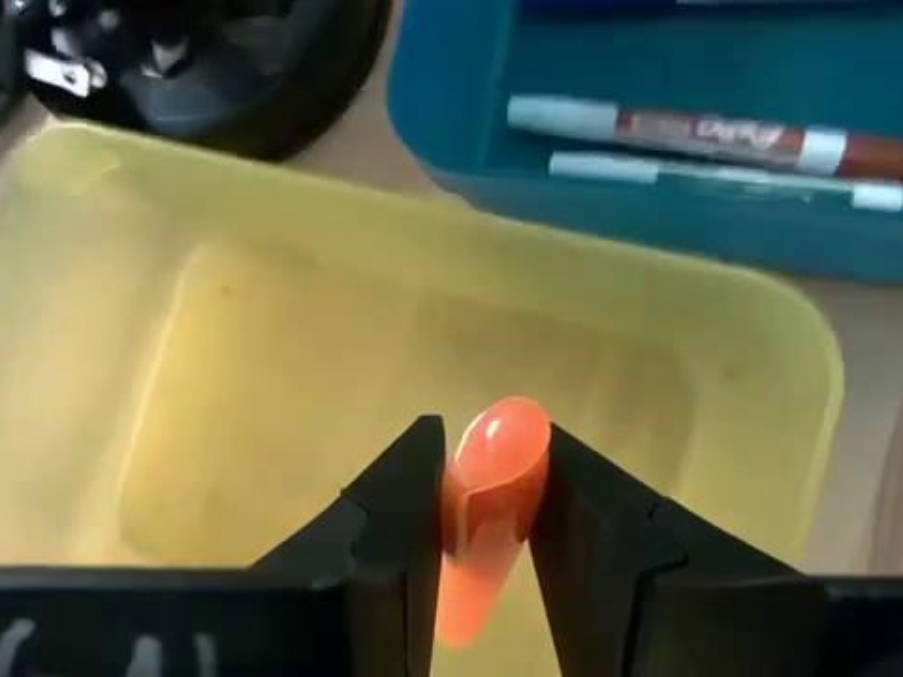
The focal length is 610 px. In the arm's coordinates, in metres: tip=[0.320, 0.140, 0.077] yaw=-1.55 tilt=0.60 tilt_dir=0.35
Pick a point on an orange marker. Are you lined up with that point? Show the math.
Orange marker: at (484, 506)
Where the gripper would land if it went straight down: (492, 449)
Offset right in the picture ~ 0.002 m
Offset up in the picture ~ -0.009 m
Picture right, in the arm's axes = (cos(yaw), sin(yaw)) = (cos(-1.55), sin(-1.55)) = (0.021, -1.000)
Picture up, in the arm's axes = (-sin(yaw), cos(yaw)) = (1.000, 0.021)
Move = offset right * picture right + offset up * picture up = 0.002 * (0.021, -1.000) + (-0.009) * (1.000, 0.021) = (-0.009, -0.002) m
Goal = tip + move = (0.320, 0.140) + (-0.009, -0.002) = (0.311, 0.138) m
Length of the move = sqrt((-0.009)**2 + (-0.002)**2) = 0.009 m
Lined up (within 0.02 m)? 0.009 < 0.02, so yes
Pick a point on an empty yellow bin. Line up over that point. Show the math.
Empty yellow bin: at (59, 378)
Where the gripper would land if it went straight down: (492, 449)
Offset right in the picture ~ -0.136 m
Offset up in the picture ~ 0.024 m
Picture right, in the arm's axes = (cos(yaw), sin(yaw)) = (cos(-1.55), sin(-1.55)) = (0.021, -1.000)
Picture up, in the arm's axes = (-sin(yaw), cos(yaw)) = (1.000, 0.021)
Move = offset right * picture right + offset up * picture up = -0.136 * (0.021, -1.000) + 0.024 * (1.000, 0.021) = (0.021, 0.137) m
Goal = tip + move = (0.320, 0.140) + (0.021, 0.137) = (0.341, 0.277) m
Length of the move = sqrt(0.021**2 + 0.137**2) = 0.139 m
Lined up to begin with (within 0.02 m)? 0.139 >= 0.02, so no
